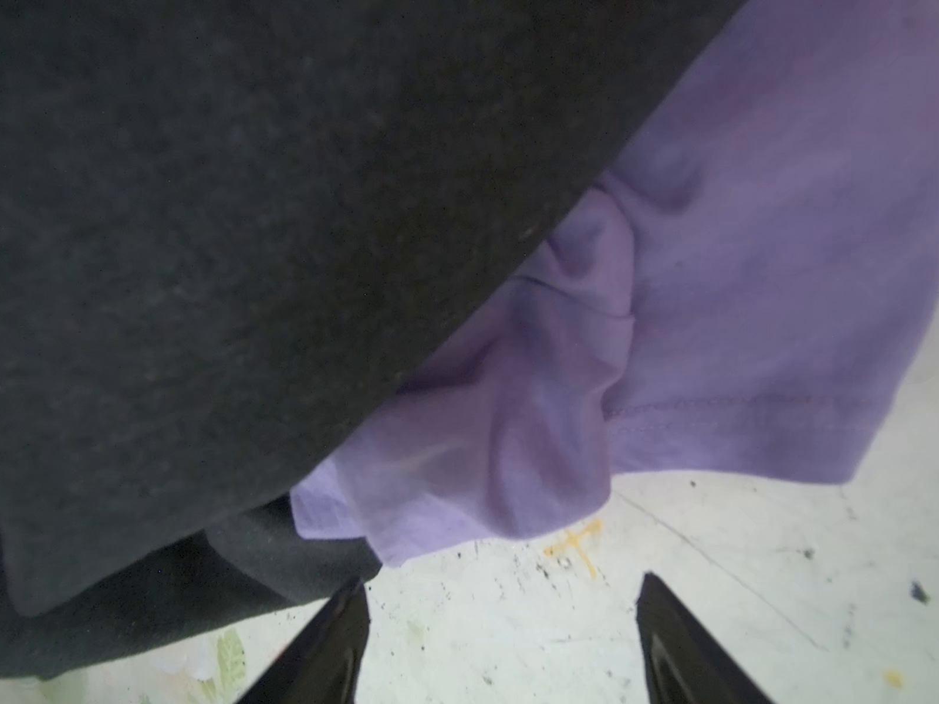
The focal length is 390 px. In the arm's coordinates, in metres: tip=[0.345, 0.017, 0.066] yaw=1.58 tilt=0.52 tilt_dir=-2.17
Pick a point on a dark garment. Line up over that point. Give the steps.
Dark garment: pixel (252, 189)
Where the gripper would land: (529, 547)
Error right in the image ≈ -0.018 m
Error up in the image ≈ 0.080 m
Image right, in the arm's axes = (cos(yaw), sin(yaw)) = (cos(1.58), sin(1.58)) = (-0.009, 1.000)
Image up, in the arm's axes = (-sin(yaw), cos(yaw)) = (-1.000, -0.009)
Move = error right · image right + error up · image up = -0.018 · (-0.009, 1.000) + 0.080 · (-1.000, -0.009) = (-0.080, -0.019) m
New position = tip + move = (0.345, 0.017) + (-0.080, -0.019) = (0.265, -0.002) m
Distance to move = √((-0.080)² + (-0.019)²) = 0.082 m
Lined up before the move (within 0.02 m)? 0.082 ≥ 0.02, so no
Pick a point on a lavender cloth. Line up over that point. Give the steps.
Lavender cloth: pixel (706, 328)
Where the gripper would land: (529, 547)
Error right in the image ≈ 0.042 m
Error up in the image ≈ 0.059 m
Image right, in the arm's axes = (cos(yaw), sin(yaw)) = (cos(1.58), sin(1.58)) = (-0.009, 1.000)
Image up, in the arm's axes = (-sin(yaw), cos(yaw)) = (-1.000, -0.009)
Move = error right · image right + error up · image up = 0.042 · (-0.009, 1.000) + 0.059 · (-1.000, -0.009) = (-0.059, 0.041) m
New position = tip + move = (0.345, 0.017) + (-0.059, 0.041) = (0.286, 0.058) m
Distance to move = √((-0.059)² + 0.041²) = 0.072 m
Lined up before the move (within 0.02 m)? 0.072 ≥ 0.02, so no
